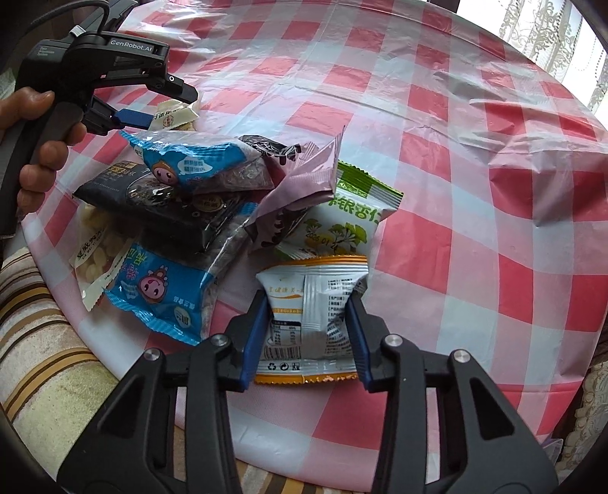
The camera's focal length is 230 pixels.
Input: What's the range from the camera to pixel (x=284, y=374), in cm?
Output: 10.6 centimetres
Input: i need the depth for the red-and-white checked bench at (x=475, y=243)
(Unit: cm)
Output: 15.6 centimetres
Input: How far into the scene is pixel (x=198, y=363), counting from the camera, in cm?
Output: 6.3 centimetres
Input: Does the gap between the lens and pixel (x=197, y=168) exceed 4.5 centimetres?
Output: yes
